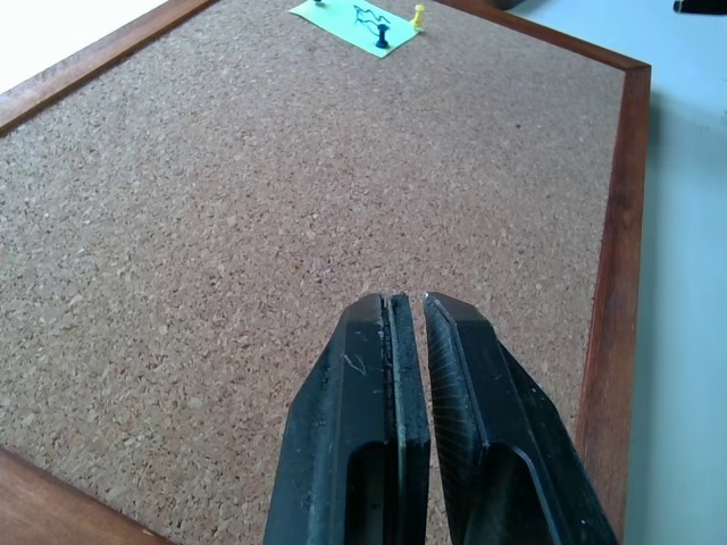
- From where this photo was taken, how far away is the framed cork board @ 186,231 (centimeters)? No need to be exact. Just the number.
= 18
